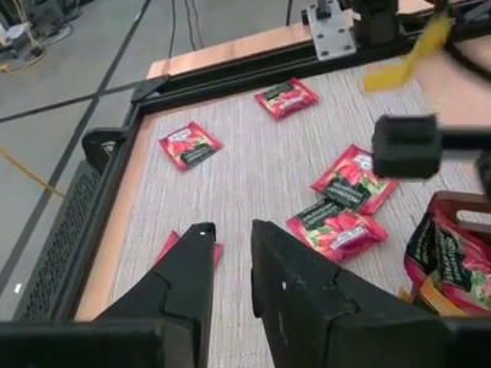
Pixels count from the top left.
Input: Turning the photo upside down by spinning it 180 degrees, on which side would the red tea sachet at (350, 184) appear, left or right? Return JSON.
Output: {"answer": "left"}
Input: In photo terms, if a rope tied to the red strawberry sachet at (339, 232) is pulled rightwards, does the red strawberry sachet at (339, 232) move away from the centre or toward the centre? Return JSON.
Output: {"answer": "away from the centre"}
